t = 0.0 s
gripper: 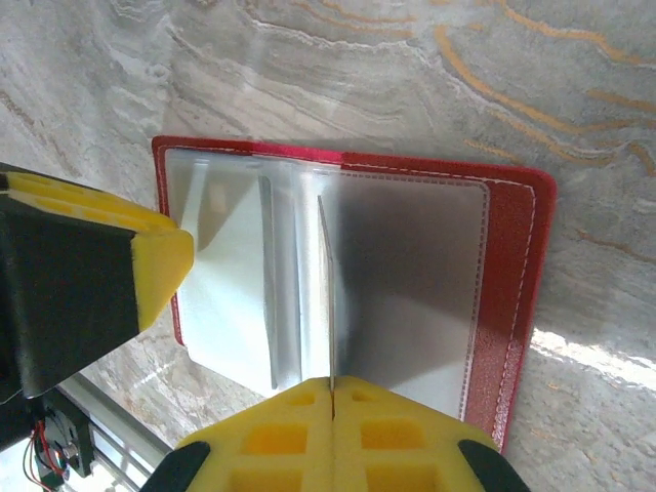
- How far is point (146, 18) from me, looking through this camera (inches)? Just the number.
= 6.4
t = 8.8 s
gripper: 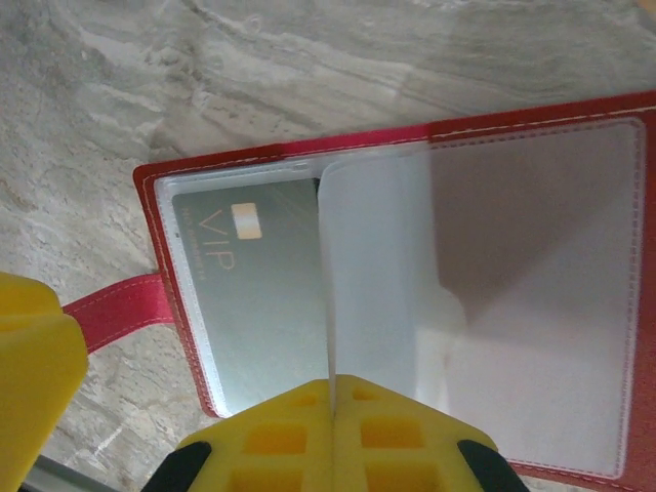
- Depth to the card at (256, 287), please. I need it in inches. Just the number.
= 5.2
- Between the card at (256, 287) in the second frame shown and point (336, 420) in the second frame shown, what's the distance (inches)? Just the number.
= 2.7
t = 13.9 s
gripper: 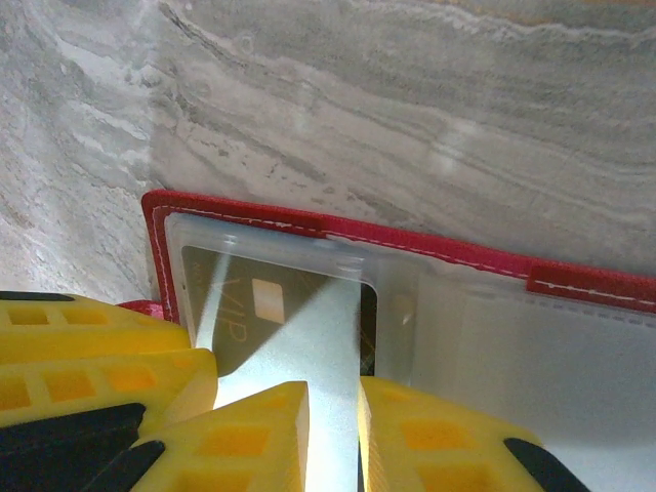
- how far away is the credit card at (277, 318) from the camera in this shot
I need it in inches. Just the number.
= 3.9
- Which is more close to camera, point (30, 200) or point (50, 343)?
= point (50, 343)
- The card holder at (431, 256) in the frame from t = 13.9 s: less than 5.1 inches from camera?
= yep
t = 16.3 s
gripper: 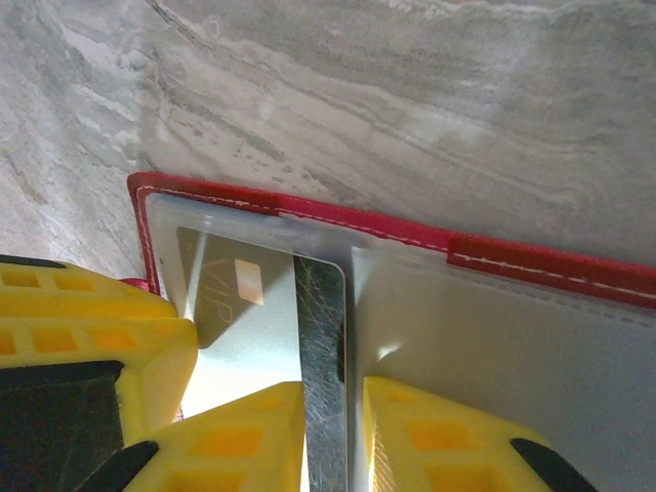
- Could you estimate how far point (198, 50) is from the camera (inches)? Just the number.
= 3.7
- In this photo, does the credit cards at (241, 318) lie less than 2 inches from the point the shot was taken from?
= nope
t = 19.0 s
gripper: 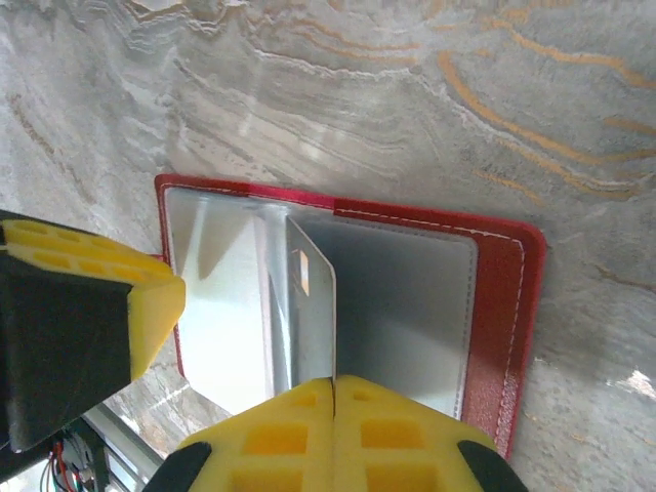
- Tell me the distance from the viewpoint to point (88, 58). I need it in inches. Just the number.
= 7.7
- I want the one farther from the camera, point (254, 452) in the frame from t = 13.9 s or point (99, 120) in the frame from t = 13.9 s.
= point (99, 120) in the frame from t = 13.9 s
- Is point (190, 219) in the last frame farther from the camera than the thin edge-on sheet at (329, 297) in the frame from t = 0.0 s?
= yep
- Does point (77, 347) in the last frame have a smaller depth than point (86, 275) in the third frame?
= yep
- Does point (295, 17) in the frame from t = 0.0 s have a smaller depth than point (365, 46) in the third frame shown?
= nope
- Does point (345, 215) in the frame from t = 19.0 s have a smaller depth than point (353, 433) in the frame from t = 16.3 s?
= nope
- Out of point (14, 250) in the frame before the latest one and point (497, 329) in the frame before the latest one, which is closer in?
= point (497, 329) in the frame before the latest one
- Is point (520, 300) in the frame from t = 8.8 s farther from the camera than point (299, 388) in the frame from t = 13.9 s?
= yep
